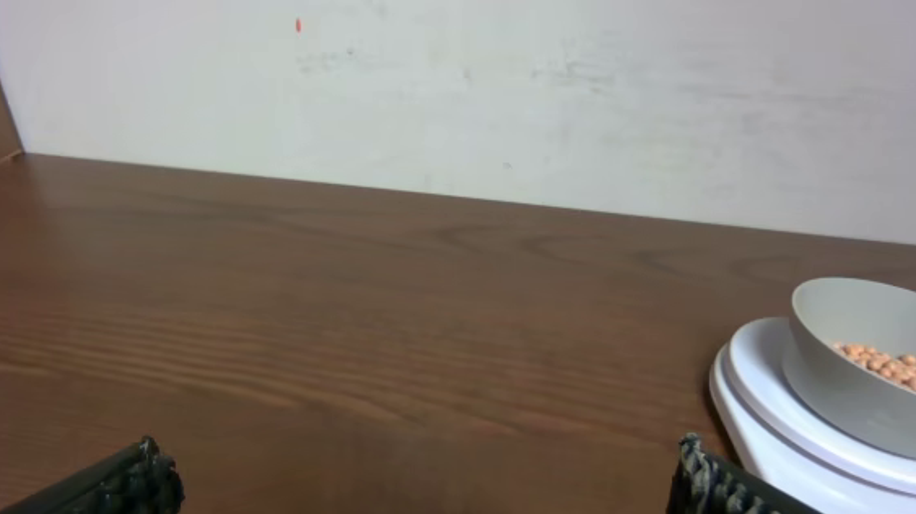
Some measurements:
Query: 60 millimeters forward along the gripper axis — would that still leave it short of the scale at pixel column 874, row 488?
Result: yes
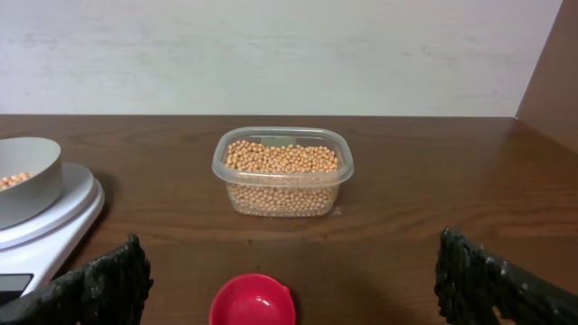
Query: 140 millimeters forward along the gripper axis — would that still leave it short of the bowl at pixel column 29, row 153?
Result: yes
